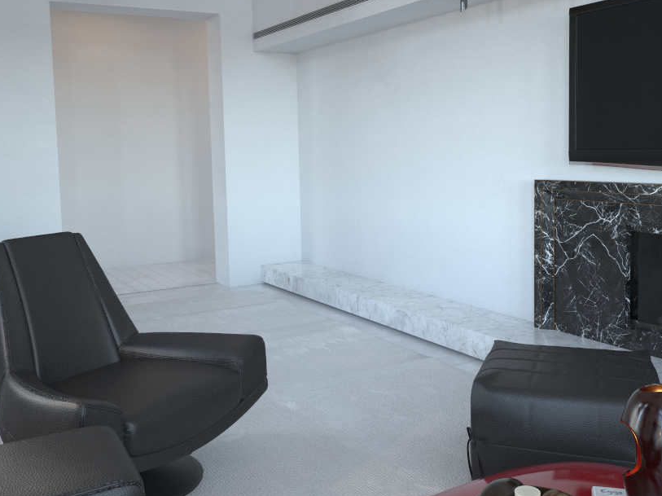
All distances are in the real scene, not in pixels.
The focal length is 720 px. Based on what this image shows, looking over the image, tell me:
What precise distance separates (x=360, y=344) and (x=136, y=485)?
2547 mm

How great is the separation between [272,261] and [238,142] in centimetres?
103

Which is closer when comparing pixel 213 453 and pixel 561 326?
pixel 213 453

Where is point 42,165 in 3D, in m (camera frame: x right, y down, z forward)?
(-2.03, -0.58, 5.05)

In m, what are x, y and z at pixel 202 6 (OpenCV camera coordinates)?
(-1.00, -1.87, 5.49)

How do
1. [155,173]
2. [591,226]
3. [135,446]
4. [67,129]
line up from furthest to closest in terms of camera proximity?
1. [155,173]
2. [67,129]
3. [591,226]
4. [135,446]

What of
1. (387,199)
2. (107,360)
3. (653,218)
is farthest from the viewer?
(387,199)

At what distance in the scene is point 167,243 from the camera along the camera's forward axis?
721 cm

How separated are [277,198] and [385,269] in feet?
4.48

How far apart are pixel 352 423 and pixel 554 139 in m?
1.77

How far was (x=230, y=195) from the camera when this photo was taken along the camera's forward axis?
228 inches

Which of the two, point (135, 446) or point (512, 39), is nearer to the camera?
point (135, 446)

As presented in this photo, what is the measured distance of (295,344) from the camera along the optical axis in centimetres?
411

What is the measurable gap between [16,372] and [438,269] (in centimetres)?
281

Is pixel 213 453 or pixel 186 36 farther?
pixel 186 36

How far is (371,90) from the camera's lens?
5.01 metres

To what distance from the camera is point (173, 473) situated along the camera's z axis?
2432 millimetres

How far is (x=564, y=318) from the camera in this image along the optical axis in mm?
3650

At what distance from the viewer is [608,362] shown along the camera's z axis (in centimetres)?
242

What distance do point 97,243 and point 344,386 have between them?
13.8 feet

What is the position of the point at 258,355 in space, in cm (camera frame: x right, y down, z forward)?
(-25, 38, 255)

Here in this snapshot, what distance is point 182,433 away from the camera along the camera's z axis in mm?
2239

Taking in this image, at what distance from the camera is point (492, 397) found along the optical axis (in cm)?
224
